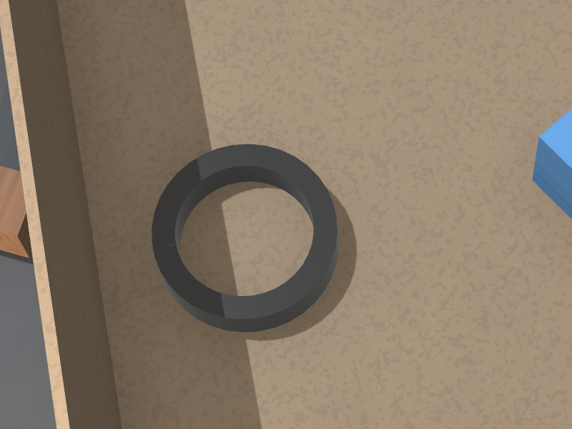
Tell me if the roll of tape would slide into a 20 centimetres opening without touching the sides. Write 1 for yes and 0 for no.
1
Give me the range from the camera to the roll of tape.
108.4 centimetres.
